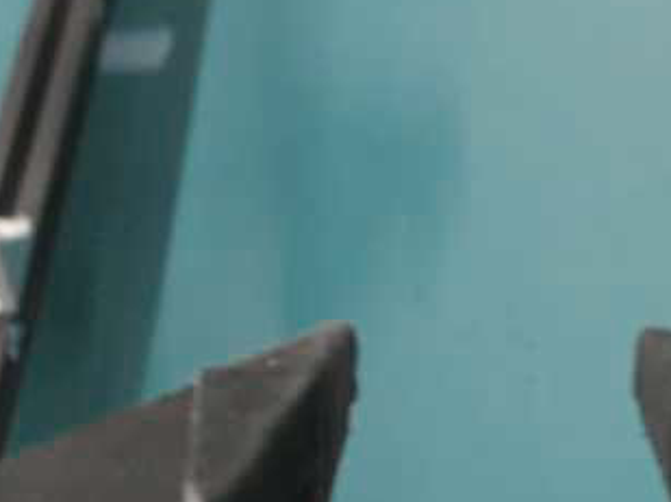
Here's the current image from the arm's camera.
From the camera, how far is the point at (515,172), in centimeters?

Close to 44.1 centimeters.

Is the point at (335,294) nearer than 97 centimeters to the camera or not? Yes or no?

yes

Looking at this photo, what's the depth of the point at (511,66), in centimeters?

It's 47.4 centimeters away.

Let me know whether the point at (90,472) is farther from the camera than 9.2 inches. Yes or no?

no

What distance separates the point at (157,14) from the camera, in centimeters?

Around 48.7 centimeters.

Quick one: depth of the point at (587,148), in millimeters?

Maybe 449 millimeters.

